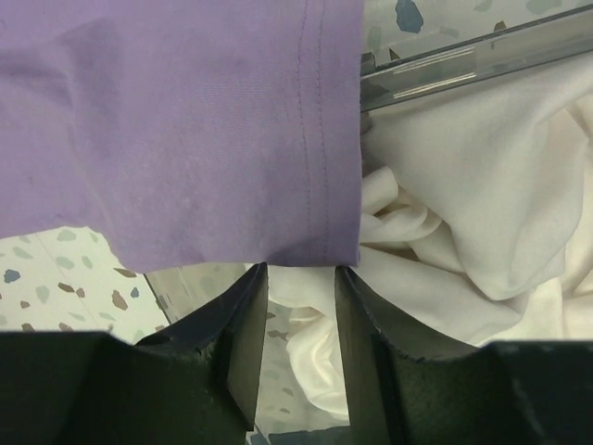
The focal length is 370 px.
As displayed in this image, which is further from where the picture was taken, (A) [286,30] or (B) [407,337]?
(A) [286,30]

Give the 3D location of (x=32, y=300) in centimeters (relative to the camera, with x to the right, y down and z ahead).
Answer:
(-23.8, 6.4, 31.6)

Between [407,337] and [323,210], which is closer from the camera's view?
[407,337]

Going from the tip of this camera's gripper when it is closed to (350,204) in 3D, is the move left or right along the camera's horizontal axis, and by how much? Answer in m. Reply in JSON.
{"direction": "right", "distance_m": 0.018}

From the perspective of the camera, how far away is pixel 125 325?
1.046ft

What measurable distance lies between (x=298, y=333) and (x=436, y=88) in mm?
168

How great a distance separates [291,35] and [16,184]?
0.255 meters

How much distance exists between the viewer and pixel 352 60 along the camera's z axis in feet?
0.365

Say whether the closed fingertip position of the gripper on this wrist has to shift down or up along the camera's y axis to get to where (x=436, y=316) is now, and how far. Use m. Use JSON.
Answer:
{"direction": "down", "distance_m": 0.020}

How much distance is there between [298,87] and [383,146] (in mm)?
48

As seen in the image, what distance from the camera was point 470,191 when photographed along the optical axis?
0.440 feet

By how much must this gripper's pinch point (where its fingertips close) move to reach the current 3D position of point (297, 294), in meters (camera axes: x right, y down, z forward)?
(-0.002, 0.015, 0.033)

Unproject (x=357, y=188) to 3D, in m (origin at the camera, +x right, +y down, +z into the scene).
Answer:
(0.019, -0.014, 0.128)

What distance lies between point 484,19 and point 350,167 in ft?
0.444

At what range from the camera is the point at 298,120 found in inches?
4.79

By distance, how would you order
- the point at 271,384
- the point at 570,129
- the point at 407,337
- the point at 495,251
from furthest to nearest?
the point at 271,384 > the point at 570,129 > the point at 495,251 > the point at 407,337

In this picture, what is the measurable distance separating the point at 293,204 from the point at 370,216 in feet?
0.109

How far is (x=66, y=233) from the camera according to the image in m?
0.280

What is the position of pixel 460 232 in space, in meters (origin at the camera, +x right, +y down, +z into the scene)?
(0.061, 0.002, 0.142)

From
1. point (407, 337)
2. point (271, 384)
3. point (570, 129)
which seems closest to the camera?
point (407, 337)

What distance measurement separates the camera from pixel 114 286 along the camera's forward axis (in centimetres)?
29.9

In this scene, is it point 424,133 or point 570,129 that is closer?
point 424,133

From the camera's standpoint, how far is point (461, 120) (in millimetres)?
131

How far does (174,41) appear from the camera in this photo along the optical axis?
0.149 metres

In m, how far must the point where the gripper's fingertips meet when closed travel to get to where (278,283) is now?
0.035

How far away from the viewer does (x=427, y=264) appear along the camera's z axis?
17.1 centimetres

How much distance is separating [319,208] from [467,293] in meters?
0.084
